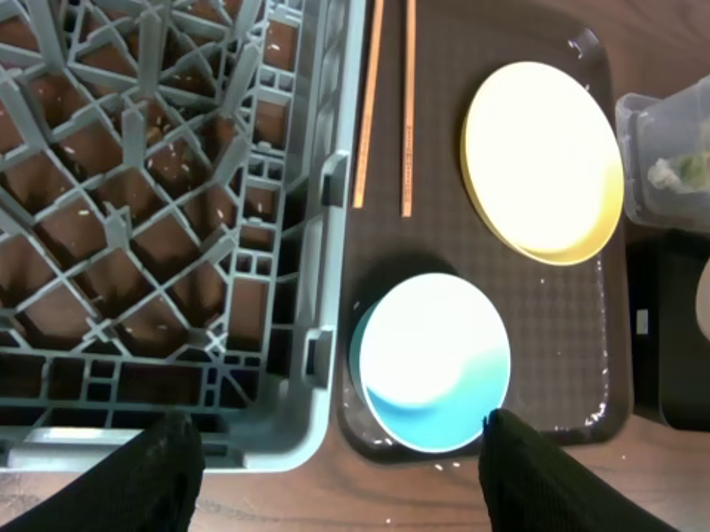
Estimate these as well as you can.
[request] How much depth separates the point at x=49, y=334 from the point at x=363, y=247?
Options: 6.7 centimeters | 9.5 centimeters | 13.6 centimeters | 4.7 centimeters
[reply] 9.5 centimeters
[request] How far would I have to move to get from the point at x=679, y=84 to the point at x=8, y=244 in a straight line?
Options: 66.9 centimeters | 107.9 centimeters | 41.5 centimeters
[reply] 66.9 centimeters
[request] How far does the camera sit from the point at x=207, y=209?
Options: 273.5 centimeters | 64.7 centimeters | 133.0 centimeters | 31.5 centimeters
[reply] 31.5 centimeters
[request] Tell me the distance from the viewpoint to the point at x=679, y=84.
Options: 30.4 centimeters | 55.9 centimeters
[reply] 55.9 centimeters
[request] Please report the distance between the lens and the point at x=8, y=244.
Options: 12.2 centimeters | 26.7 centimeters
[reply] 26.7 centimeters
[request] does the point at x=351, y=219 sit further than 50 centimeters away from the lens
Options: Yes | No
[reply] No
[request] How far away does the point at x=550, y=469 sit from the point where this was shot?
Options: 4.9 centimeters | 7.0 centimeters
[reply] 7.0 centimeters
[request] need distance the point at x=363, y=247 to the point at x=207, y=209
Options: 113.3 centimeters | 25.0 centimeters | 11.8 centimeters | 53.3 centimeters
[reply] 11.8 centimeters
